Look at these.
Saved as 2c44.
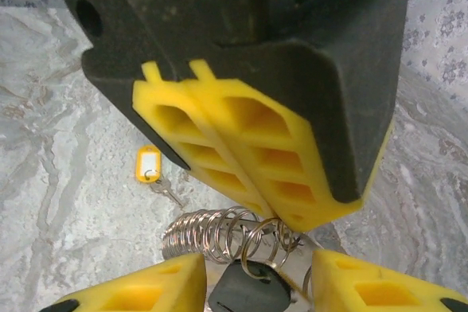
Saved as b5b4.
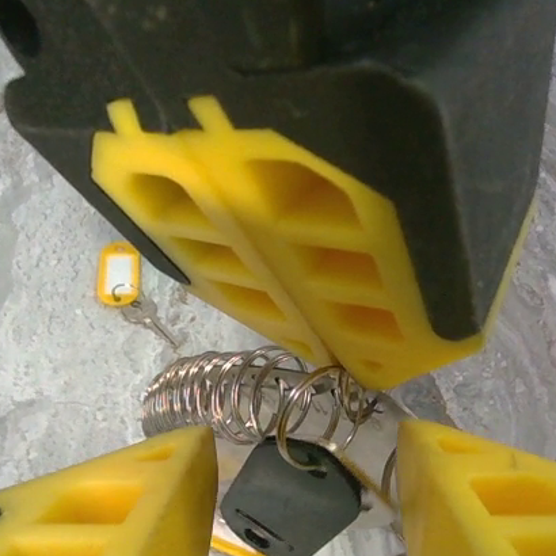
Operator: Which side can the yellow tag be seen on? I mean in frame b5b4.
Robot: left
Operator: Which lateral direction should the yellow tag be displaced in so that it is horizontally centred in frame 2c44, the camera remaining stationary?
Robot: right
